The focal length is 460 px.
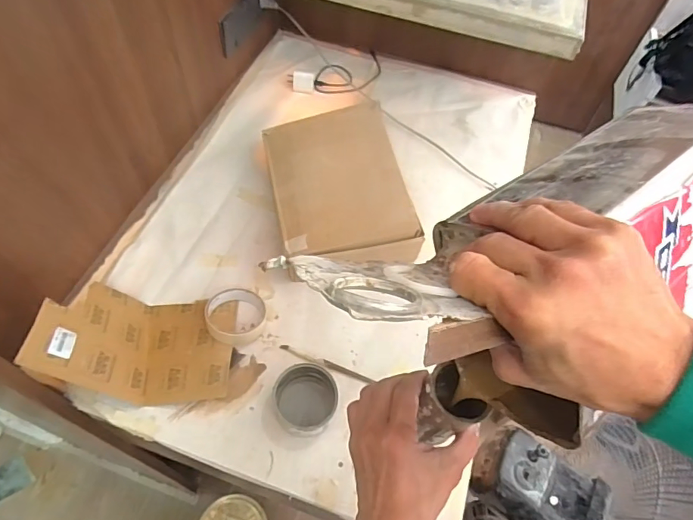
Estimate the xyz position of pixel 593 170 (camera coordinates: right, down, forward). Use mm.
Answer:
(162, -59, 303)

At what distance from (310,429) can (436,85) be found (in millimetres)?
770

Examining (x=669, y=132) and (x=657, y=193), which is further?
(x=669, y=132)

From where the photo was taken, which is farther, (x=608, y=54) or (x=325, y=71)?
(x=608, y=54)

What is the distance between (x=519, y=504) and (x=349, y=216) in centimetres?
45.6

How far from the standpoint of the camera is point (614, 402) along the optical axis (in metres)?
0.214

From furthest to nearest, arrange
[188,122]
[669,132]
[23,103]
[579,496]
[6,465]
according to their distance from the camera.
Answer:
1. [6,465]
2. [188,122]
3. [579,496]
4. [23,103]
5. [669,132]

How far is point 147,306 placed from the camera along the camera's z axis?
26.56 inches

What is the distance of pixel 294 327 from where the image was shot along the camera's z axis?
679 millimetres

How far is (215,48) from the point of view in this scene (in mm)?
863

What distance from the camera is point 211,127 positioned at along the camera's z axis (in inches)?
34.74

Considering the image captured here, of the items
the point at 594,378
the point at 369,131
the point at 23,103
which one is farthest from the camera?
the point at 369,131

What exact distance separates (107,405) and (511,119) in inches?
34.82

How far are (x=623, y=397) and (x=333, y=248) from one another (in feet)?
1.607

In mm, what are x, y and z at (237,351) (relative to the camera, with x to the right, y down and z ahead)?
(-153, 127, 643)

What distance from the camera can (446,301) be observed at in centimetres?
24.0

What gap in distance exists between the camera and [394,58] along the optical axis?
3.409 ft

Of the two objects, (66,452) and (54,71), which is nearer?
(54,71)

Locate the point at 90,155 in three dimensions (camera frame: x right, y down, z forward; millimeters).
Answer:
(-353, -144, 635)

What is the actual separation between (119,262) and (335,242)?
0.334m

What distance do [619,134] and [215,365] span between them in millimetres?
518

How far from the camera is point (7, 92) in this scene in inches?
19.51

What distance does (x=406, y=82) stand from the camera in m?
1.005
